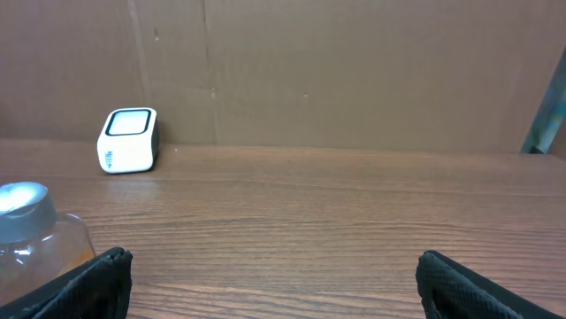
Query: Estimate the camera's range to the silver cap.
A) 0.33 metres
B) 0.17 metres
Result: B
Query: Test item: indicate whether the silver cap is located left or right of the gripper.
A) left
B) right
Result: A
